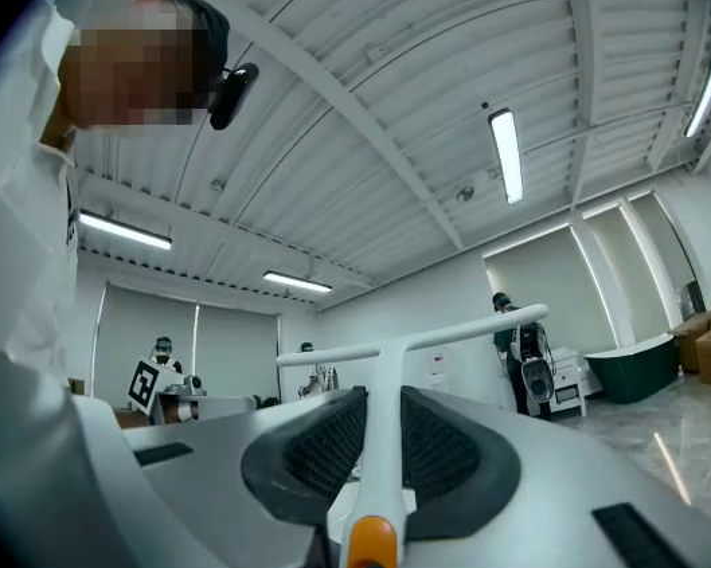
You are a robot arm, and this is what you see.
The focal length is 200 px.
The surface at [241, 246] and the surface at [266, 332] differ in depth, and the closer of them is the surface at [241, 246].
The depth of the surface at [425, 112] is 129 cm.
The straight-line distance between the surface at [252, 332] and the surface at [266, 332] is 34 cm.
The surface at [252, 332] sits 415 cm from the camera.
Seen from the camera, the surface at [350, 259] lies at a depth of 346 cm.
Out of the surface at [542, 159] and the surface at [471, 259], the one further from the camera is the surface at [471, 259].
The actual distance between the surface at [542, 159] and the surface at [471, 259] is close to 187 cm.
